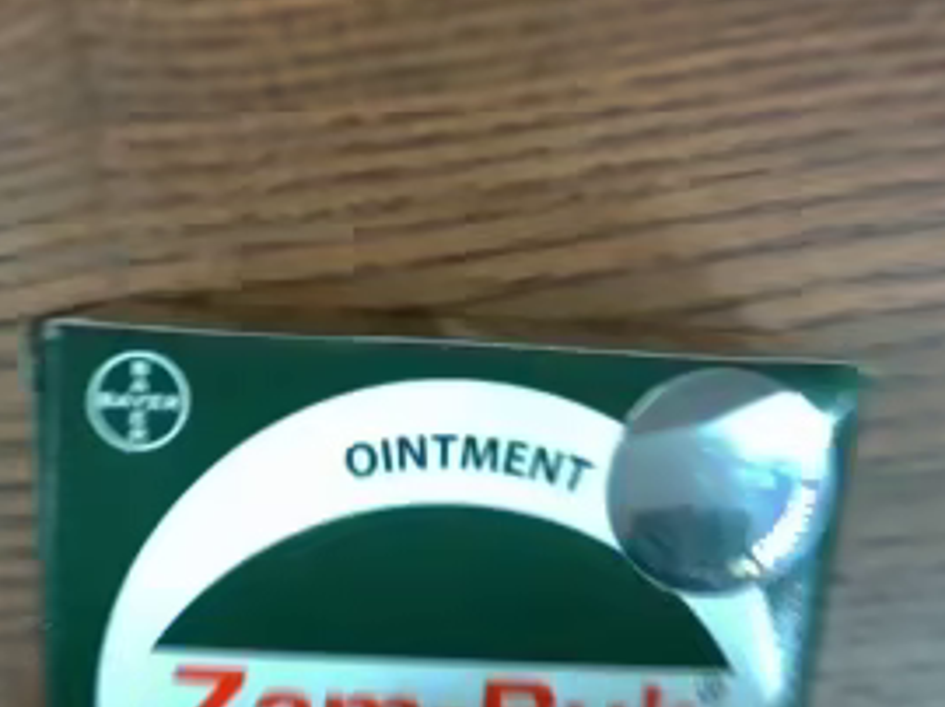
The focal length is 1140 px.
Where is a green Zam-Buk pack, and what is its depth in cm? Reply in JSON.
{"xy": [435, 565], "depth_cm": 8.9}
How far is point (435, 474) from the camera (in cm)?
8.8
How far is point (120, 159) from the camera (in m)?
0.11
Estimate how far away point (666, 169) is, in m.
0.11
